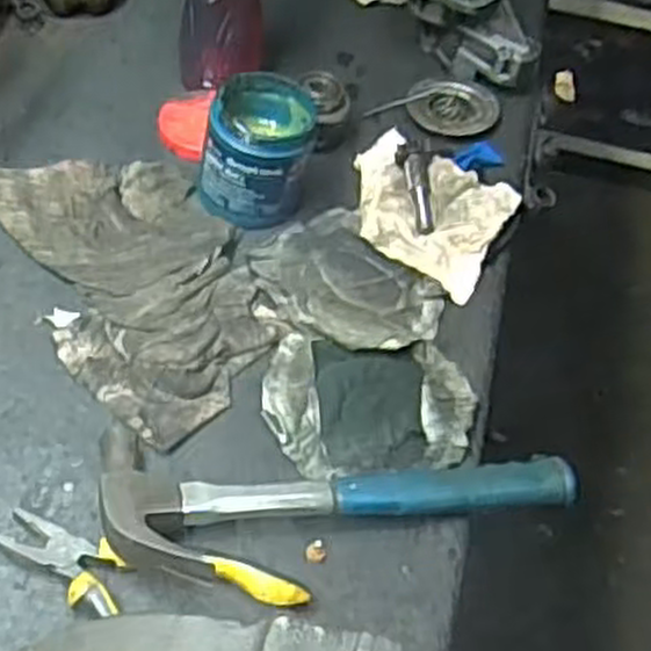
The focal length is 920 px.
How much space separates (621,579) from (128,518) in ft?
4.213

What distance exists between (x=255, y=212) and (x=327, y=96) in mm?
150

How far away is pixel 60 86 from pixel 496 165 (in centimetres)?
43.8

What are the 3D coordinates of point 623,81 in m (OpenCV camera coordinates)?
(0.688, -0.569, 2.234)

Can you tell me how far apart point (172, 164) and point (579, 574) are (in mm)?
1114

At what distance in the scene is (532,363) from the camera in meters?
1.895

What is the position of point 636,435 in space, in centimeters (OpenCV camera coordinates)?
(59.0, 21.1, 183.9)

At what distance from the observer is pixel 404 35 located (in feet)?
3.486

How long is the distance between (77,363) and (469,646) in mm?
1052

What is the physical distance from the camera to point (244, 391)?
0.702 m

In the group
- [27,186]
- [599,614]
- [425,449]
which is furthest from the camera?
[599,614]

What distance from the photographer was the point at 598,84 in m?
2.251

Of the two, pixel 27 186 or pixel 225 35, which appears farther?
pixel 225 35

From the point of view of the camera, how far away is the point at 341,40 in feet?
3.386

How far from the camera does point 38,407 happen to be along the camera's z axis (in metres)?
0.669

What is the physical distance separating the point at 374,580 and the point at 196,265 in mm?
283

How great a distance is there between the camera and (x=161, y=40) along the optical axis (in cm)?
96.2

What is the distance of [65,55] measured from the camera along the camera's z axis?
0.933 meters

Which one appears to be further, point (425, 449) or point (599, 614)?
point (599, 614)

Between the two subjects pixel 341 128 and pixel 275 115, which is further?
pixel 341 128

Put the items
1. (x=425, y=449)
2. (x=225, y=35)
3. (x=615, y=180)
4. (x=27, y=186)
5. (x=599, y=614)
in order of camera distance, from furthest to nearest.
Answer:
(x=615, y=180) > (x=599, y=614) > (x=225, y=35) > (x=27, y=186) > (x=425, y=449)

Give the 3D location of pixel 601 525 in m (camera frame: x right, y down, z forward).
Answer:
(0.493, 0.360, 1.723)

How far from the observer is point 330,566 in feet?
2.083
